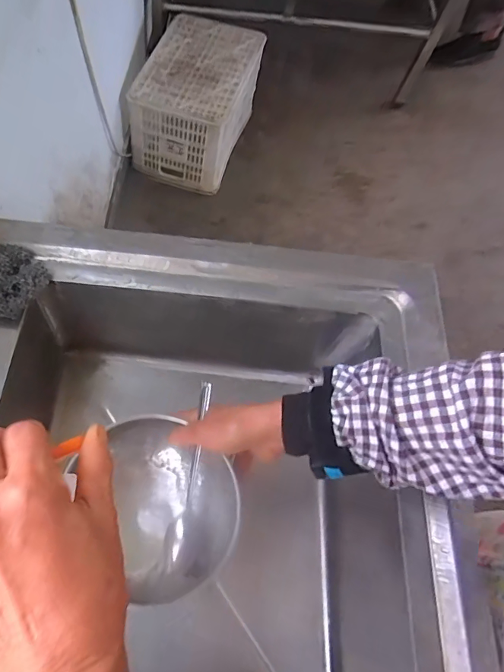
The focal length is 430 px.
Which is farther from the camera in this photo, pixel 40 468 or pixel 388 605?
pixel 388 605

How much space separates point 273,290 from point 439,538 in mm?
299

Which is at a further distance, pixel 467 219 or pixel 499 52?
pixel 499 52

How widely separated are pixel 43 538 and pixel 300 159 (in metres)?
1.787

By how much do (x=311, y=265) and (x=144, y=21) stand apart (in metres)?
1.648

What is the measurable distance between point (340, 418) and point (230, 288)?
215mm

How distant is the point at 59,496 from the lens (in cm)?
18.6

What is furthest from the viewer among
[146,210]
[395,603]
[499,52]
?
[499,52]

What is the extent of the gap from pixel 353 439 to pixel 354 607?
257mm

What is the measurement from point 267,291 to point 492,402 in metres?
0.260

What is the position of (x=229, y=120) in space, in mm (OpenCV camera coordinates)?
(-92, -669, 1374)

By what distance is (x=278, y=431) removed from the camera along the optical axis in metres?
0.396

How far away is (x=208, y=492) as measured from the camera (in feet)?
1.430

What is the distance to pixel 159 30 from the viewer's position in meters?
1.722

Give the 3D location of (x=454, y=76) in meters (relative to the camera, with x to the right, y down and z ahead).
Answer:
(0.830, -1.123, 2.130)

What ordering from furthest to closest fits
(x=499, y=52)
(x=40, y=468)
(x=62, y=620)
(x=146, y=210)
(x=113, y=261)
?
(x=499, y=52), (x=146, y=210), (x=113, y=261), (x=40, y=468), (x=62, y=620)

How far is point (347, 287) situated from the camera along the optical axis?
54.3 cm

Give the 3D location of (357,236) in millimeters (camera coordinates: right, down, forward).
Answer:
(339, -345, 1621)

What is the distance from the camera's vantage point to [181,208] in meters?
1.510

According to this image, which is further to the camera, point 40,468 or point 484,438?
point 484,438

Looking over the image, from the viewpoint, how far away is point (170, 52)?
1467mm

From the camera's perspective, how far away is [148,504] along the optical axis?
0.449 metres

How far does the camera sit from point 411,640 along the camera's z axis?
39.7cm
